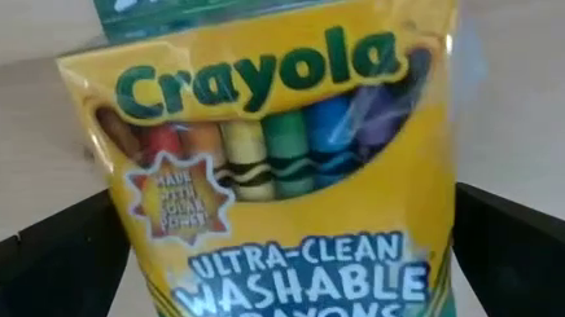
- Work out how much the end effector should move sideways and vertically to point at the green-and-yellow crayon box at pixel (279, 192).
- Left 3 mm, then up 16 mm.
